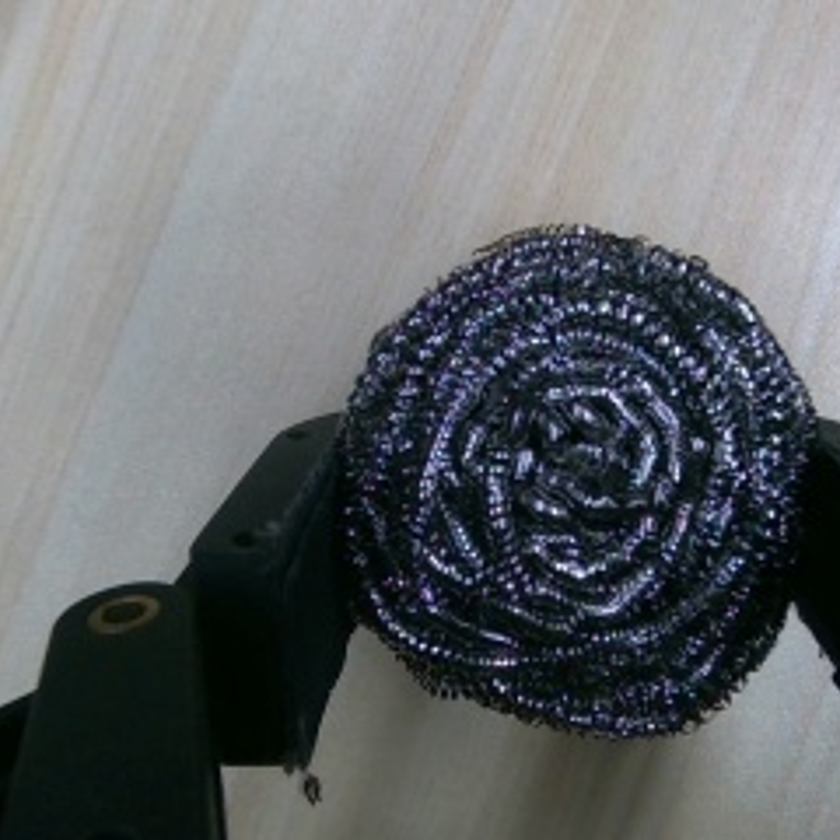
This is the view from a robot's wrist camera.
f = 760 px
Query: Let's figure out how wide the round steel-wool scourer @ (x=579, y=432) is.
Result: 5.3 centimetres
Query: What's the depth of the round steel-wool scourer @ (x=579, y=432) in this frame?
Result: 8.3 centimetres
